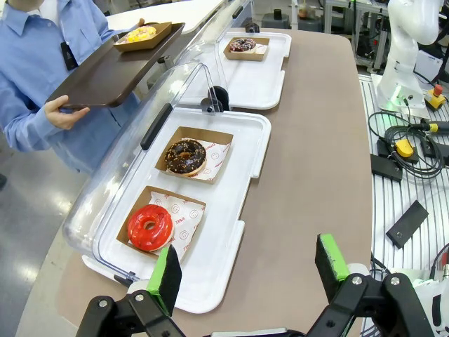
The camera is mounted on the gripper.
Toward the red-glazed donut located at (151, 239) in the image: is the chocolate donut located at (186, 156) moved up or down? Down.
To get the white display tray located at (208, 261) to the chocolate donut located at (186, 156), which way does it have to go in the frame: down or up? Up.
Is the chocolate donut located at (186, 156) too broad to fit between fingers with a 0.04 m opening? Yes.
Toward which side of the image, left or right, must the red-glazed donut located at (151, 239) move to be horizontally centred? Right.
